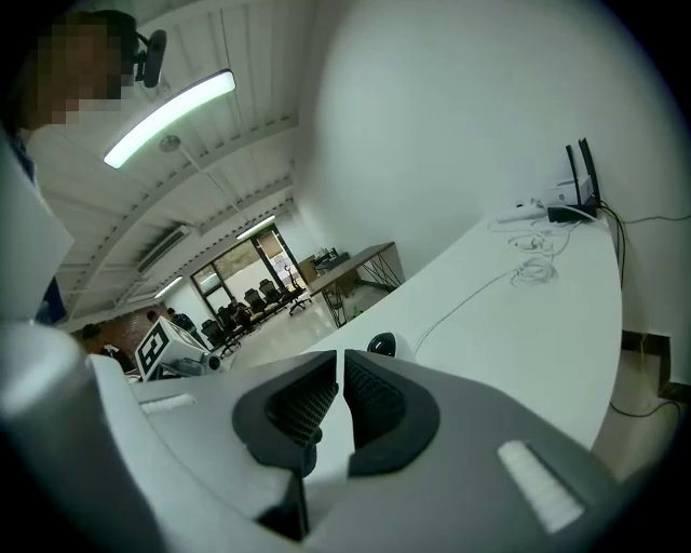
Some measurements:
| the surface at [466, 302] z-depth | 33 cm |
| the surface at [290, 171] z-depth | 291 cm |
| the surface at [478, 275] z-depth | 38 cm |
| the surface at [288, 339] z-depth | 257 cm |
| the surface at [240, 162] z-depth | 186 cm |
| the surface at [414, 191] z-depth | 105 cm |
